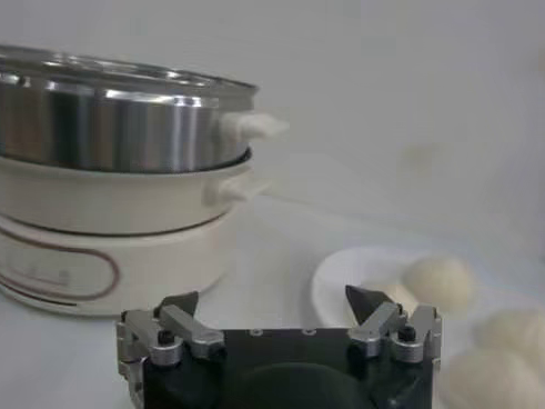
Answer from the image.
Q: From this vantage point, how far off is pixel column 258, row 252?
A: 480 mm.
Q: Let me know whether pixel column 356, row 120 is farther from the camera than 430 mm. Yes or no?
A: Yes.
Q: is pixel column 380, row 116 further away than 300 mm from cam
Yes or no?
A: Yes.
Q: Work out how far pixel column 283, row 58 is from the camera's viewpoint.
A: 600 mm.
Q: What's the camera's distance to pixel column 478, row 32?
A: 543 mm.
